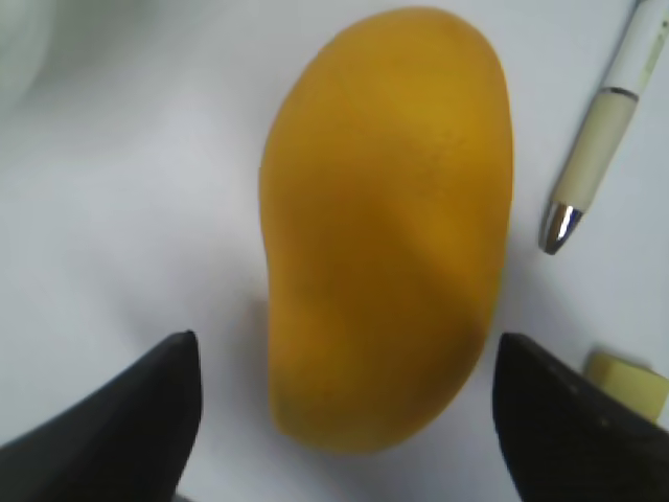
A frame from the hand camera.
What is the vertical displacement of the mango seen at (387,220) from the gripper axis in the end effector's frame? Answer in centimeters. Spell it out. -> up: four centimetres
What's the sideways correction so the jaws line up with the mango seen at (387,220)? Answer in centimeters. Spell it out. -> right: one centimetre
